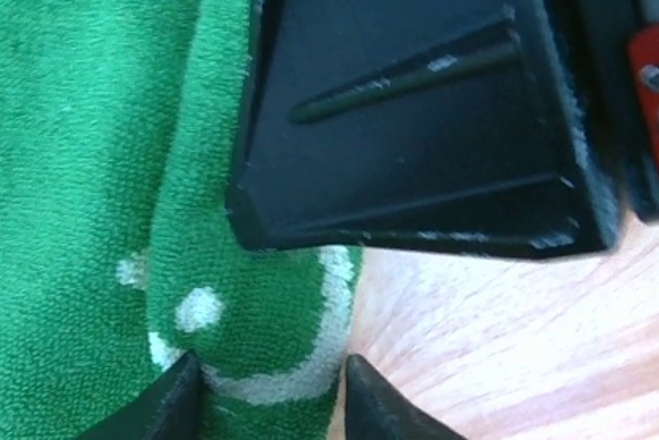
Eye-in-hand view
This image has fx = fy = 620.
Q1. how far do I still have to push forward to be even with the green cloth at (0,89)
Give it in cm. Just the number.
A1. 4.0

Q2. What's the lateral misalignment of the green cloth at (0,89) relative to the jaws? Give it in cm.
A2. 6.0 to the left

